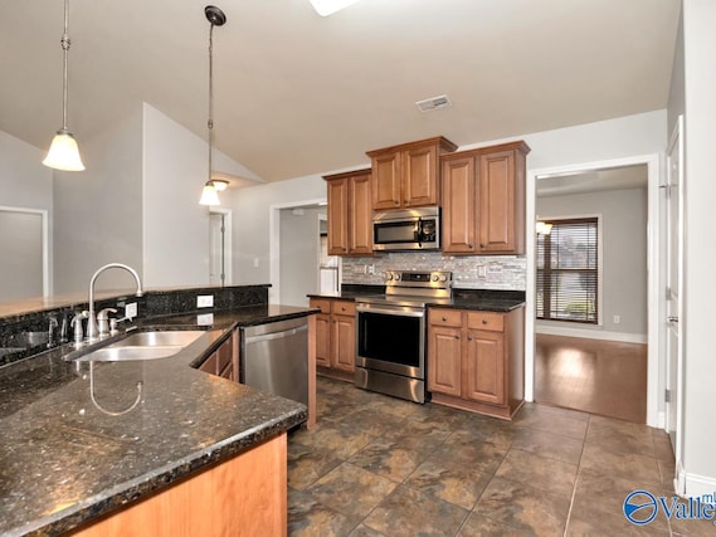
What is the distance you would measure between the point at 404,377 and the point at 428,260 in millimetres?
1253

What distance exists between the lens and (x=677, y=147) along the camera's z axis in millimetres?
2347

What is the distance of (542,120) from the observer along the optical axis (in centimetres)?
331

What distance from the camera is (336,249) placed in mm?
4442

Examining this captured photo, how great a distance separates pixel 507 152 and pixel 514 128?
34cm

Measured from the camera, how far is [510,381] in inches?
123

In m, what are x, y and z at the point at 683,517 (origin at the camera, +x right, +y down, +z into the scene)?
(1.60, 1.22, 1.95)

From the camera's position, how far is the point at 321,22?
267 centimetres

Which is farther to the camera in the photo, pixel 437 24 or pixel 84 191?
pixel 84 191

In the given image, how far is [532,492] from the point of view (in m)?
2.13

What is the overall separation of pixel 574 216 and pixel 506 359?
4465mm

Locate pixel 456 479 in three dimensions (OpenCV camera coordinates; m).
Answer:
(0.56, 1.20, 2.25)

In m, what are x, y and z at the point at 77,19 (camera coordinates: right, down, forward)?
(-2.19, -1.94, 3.02)

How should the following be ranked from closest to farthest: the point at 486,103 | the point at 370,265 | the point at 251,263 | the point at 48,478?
the point at 48,478 → the point at 486,103 → the point at 370,265 → the point at 251,263

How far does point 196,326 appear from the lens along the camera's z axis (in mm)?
2203

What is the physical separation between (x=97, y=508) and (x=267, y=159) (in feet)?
15.0

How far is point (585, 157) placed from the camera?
3.30 m

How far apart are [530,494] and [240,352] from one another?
1794 millimetres

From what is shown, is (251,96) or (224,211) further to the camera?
(224,211)

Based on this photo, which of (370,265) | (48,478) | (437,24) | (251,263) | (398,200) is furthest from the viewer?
(251,263)

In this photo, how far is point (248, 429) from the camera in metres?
0.87

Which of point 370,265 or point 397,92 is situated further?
point 370,265

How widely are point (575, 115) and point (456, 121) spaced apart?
935 mm
